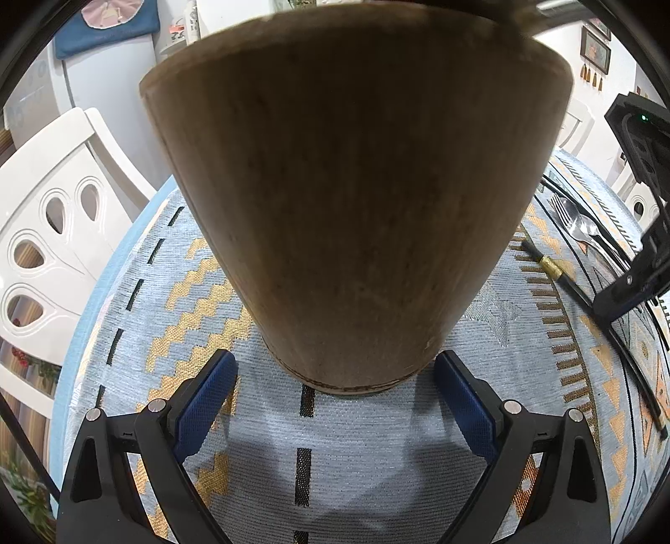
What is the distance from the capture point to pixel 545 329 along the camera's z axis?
0.386 ft

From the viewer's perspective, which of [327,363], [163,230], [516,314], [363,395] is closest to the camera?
[327,363]

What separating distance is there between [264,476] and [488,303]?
14.8 centimetres

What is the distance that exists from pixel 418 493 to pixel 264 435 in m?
0.071

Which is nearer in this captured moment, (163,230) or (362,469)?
(362,469)

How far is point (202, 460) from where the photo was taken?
8.4 cm

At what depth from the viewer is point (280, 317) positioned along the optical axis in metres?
0.065

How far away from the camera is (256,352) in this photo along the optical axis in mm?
119

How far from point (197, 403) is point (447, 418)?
0.339 feet

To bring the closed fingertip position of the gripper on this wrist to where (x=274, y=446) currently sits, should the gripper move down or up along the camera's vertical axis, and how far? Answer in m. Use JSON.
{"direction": "down", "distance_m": 0.036}

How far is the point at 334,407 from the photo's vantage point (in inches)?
4.03

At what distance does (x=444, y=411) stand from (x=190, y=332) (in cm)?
13.6

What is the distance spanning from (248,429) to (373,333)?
77 mm

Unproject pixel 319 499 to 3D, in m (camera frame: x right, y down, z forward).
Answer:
(-0.005, 0.089, 0.076)

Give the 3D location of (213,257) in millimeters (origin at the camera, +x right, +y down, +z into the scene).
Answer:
(-79, -15, 159)

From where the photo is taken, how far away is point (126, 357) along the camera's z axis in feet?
0.371

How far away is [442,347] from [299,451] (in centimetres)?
8.3

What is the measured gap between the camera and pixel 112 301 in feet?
0.441

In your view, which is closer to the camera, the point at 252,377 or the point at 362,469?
the point at 362,469

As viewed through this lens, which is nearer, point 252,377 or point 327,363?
point 327,363

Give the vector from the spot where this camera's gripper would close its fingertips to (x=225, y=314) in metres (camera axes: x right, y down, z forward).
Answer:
(-0.058, -0.016, 0.002)

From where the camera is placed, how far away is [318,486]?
0.263 ft

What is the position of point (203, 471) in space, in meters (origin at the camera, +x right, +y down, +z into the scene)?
(-0.057, 0.085, 0.081)

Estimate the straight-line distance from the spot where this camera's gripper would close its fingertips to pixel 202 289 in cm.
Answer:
8.6

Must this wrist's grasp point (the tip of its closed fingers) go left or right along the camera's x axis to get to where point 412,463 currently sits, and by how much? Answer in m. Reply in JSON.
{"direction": "right", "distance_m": 0.034}

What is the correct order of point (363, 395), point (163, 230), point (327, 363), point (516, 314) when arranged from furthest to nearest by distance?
point (163, 230) → point (516, 314) → point (363, 395) → point (327, 363)

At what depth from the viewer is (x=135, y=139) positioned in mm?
649
